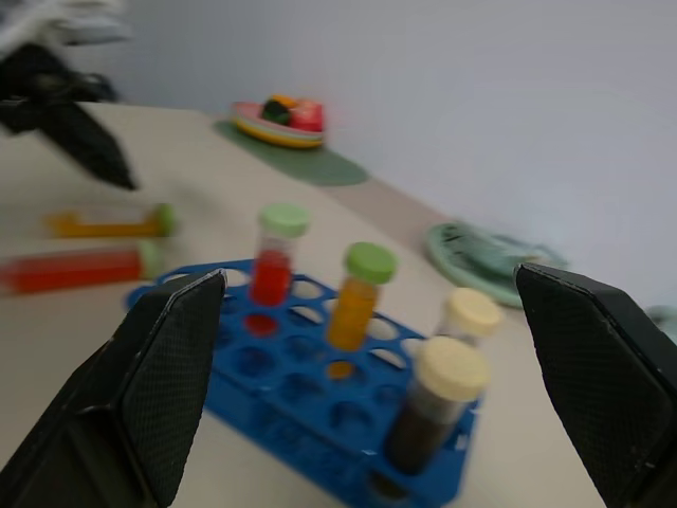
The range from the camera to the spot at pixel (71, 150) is 28.7 cm.
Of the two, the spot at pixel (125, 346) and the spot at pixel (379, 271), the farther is the spot at pixel (379, 271).
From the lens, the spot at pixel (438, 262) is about 52.8 cm away.
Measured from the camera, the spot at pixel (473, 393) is 19.1 cm away.
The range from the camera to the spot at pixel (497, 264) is 52.1 cm.
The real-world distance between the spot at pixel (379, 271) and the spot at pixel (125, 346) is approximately 20.2 cm.
